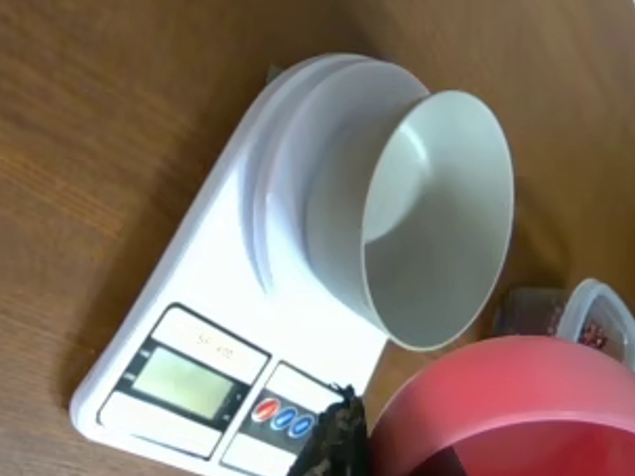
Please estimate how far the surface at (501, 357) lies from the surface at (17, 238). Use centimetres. 22.3 centimetres
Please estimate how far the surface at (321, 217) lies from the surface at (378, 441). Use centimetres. 21.5 centimetres
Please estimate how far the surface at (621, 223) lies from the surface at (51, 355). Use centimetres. 60.2 centimetres
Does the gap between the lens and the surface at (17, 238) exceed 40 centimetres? no
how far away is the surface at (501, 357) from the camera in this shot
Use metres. 0.087 metres
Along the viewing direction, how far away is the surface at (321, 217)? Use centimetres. 29.4 centimetres
